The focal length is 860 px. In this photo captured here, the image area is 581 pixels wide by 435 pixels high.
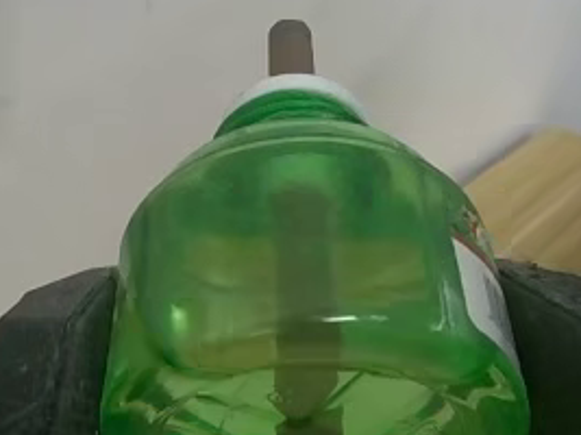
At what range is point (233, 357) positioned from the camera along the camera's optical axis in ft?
0.252

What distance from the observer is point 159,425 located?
82mm

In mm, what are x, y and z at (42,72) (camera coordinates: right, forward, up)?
(-71, 243, 41)

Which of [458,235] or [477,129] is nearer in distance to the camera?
[458,235]

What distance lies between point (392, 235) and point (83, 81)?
0.191 metres

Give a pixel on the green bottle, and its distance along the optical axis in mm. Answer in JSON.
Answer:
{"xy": [310, 351], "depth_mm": 76}

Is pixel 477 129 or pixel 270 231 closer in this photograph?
pixel 270 231

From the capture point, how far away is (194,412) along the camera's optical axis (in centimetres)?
8.1

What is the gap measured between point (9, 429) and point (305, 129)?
0.046 meters

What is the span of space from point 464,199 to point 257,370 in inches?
1.35

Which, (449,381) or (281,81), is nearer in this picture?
(449,381)

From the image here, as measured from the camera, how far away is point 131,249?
0.298ft

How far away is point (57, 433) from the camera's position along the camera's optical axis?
0.066 m

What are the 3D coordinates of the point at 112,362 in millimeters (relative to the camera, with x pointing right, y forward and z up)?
(-17, 83, -14)

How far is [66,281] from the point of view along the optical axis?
0.092 metres

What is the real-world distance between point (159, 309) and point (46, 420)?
1.8 cm

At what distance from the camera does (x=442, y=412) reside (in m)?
0.083

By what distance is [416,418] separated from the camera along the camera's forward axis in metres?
0.084
